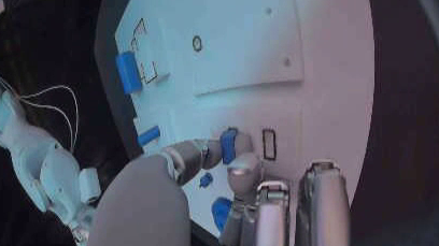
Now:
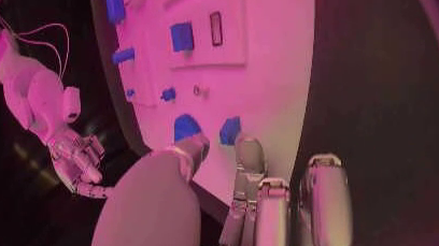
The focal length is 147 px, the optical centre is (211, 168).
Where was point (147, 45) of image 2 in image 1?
[175, 127]
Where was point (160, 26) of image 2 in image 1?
[191, 112]
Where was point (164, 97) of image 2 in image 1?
[202, 184]
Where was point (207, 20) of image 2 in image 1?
[257, 131]
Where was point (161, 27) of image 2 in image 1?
[193, 114]
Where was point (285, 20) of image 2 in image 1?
[341, 146]
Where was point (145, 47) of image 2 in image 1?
[172, 129]
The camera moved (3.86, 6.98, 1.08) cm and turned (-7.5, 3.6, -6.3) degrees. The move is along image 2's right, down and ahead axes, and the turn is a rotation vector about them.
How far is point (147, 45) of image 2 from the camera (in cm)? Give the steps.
Match in image 1: (175, 127)
Lens distortion: too large to triangulate
Estimated depth ≈ 17.9 cm
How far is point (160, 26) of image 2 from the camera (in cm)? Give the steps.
Match in image 1: (191, 112)
Lens distortion: too large to triangulate
Estimated depth ≈ 14.7 cm
